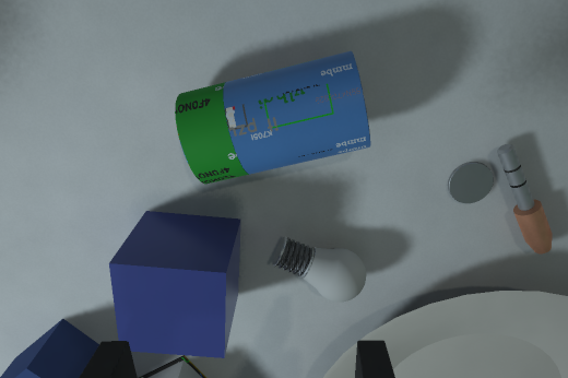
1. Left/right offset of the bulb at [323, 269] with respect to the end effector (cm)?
Right by 2.2 centimeters
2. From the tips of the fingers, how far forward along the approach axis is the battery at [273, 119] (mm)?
63 millimeters
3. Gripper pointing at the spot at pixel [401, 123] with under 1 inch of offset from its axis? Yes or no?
No
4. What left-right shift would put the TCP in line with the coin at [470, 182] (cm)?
Right by 8.3 centimeters
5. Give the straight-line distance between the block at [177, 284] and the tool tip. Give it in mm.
64 millimeters
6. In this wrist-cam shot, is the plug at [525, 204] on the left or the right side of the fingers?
Right
